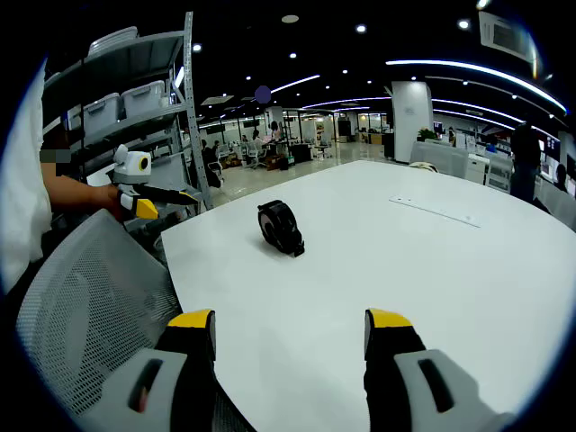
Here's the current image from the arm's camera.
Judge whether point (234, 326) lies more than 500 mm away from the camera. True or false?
False
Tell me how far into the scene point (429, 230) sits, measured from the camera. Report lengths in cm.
Approximately 34.9 cm
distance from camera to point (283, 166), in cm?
Approximately 474.2 cm
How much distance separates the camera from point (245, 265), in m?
Approximately 0.335 m
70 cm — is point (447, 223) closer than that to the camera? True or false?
True
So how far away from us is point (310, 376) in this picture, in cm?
Approximately 14.8 cm
